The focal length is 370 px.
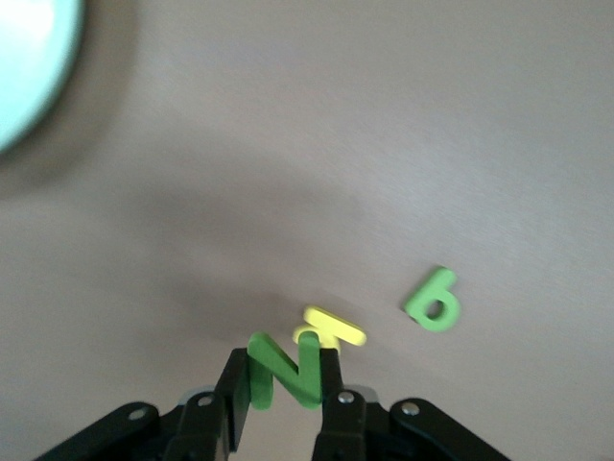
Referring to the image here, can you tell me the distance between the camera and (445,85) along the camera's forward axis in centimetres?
19.2

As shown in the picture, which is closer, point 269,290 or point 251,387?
point 251,387

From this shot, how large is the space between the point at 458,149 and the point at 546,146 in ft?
0.152

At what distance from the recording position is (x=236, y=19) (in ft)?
0.628

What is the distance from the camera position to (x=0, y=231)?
0.680ft

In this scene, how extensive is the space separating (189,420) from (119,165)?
0.487 ft

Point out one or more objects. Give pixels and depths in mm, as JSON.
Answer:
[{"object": "yellow letter", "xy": [330, 330], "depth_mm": 199}]

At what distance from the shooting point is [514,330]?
0.672ft

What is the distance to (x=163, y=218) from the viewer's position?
20.4cm

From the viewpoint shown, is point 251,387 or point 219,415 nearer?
point 219,415

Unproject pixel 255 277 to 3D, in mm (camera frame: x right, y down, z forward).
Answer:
(-30, 25, 206)

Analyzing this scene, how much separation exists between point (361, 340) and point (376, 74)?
5.53 inches

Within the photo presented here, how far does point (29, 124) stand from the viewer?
0.199m

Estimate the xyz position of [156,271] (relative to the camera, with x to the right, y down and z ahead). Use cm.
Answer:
(-8.5, 2.2, 20.7)

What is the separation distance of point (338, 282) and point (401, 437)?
0.106 meters

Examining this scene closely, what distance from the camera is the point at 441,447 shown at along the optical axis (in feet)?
0.302

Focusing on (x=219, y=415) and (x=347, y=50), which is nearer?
(x=219, y=415)

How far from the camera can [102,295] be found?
0.688 feet
